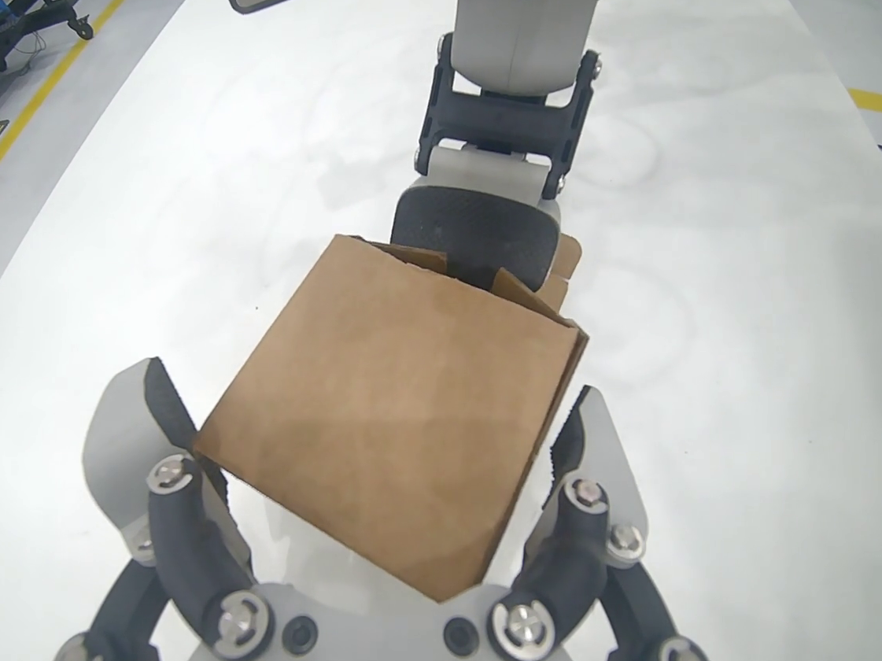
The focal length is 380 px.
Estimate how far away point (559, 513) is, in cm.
8.0
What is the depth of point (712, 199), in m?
0.212
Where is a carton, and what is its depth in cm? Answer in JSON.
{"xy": [391, 421], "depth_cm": 9.6}
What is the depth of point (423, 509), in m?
0.088
